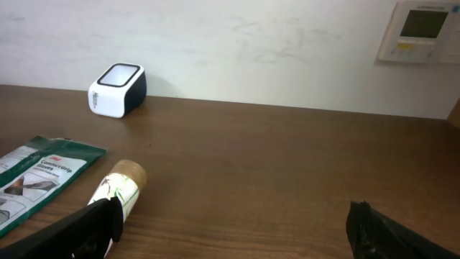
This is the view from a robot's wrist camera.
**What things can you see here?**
A green and white packet, a pale cylinder with a tan end, a small white and dark device, a wooden table, a wall-mounted panel and two black gripper fingers.

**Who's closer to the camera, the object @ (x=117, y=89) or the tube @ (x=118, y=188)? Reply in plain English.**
the tube

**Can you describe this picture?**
A brown wooden table against a white wall holds a small white and dark device, a green and white packet and a pale cylinder with a tan end, with black gripper fingers at the bottom edge.

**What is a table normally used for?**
Putting things on

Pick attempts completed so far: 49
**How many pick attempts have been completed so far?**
49 pick attempts

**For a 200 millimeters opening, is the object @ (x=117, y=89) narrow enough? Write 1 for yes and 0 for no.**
1

